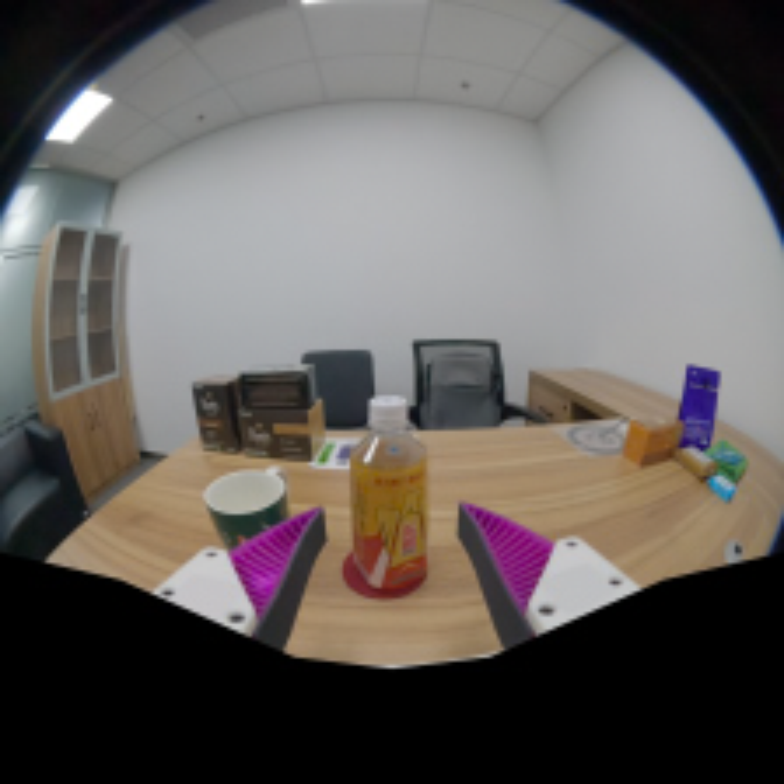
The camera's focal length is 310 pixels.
Q1. I'm curious how wide the bottle at (386, 467) is.
A1. 5.8 cm

